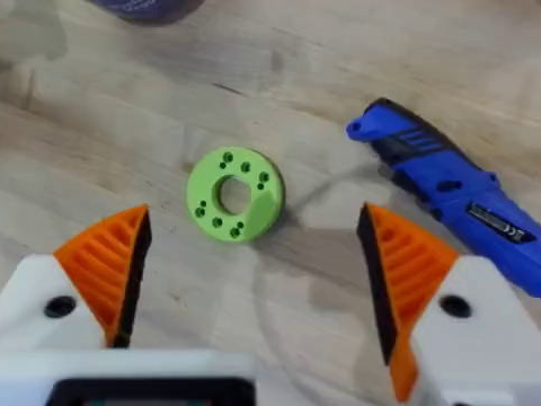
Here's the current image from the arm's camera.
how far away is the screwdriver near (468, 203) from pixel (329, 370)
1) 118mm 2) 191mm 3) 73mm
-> 2)
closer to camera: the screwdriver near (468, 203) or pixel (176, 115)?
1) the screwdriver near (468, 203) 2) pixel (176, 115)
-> 1)
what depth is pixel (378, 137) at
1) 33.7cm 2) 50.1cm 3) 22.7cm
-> 1)
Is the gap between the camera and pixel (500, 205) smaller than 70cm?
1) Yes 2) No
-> 1)
